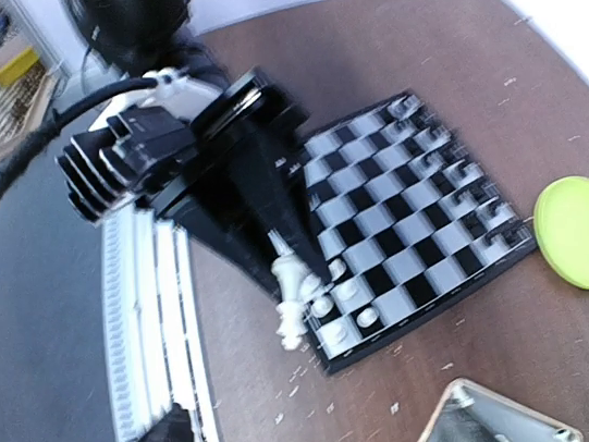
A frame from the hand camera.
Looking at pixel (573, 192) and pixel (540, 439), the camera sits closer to pixel (540, 439).
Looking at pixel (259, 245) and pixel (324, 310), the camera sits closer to pixel (259, 245).
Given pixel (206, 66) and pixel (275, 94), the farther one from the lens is pixel (206, 66).
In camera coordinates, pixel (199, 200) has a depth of 18 cm.
